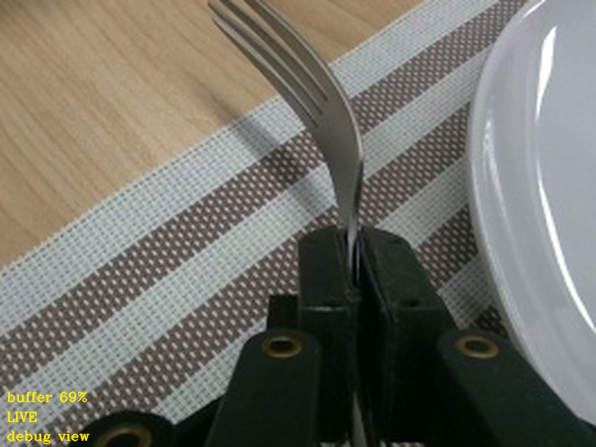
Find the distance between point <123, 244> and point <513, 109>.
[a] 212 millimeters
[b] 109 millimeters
b

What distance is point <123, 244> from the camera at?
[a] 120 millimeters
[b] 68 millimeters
a

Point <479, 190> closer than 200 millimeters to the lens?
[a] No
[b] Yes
b

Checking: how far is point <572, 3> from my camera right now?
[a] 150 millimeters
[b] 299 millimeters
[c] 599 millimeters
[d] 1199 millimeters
a

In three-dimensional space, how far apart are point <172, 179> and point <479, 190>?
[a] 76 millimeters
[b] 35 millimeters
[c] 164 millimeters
a

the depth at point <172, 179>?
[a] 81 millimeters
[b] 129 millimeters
b

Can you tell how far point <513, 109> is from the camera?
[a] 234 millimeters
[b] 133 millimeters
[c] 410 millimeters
b

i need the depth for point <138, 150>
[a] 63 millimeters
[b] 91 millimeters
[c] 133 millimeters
c

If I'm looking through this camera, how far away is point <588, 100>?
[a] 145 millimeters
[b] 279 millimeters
a

